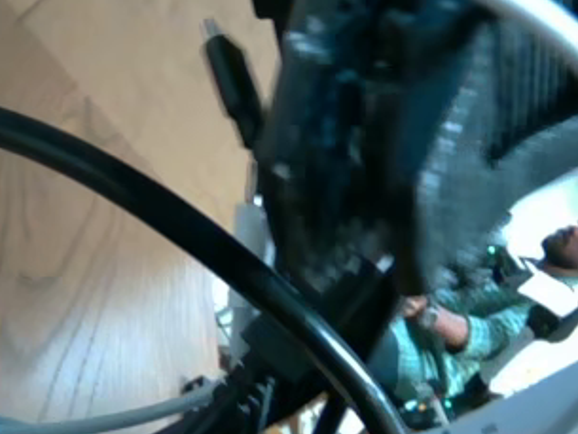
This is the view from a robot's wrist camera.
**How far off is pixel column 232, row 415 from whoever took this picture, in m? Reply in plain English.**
The distance from the camera to pixel column 232, row 415 comes out to 0.097 m.

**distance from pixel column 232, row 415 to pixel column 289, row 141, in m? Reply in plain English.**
The distance separating pixel column 232, row 415 and pixel column 289, row 141 is roughly 0.053 m.

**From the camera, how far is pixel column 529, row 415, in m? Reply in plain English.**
The scene depth at pixel column 529, row 415 is 0.353 m.

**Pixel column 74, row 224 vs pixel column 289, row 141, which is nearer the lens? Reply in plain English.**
In the comparison between pixel column 74, row 224 and pixel column 289, row 141, the closer to the camera is pixel column 289, row 141.

